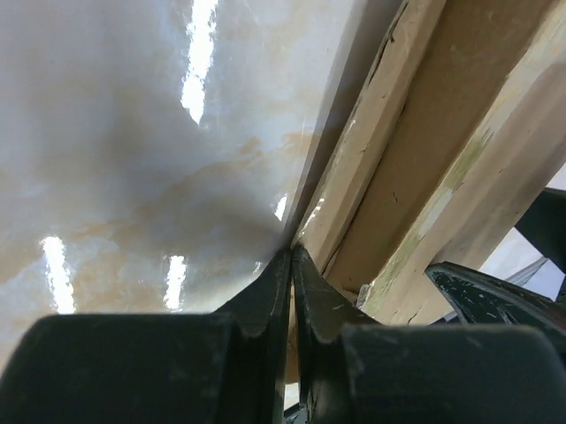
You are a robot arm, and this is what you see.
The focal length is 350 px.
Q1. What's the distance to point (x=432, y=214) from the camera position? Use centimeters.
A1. approximately 13.7 centimeters

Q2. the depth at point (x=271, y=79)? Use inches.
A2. approximately 3.7 inches

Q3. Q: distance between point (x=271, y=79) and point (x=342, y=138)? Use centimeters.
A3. approximately 3.8 centimeters

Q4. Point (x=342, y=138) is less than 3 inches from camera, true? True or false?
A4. false

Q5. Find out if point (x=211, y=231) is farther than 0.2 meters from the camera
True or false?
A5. false

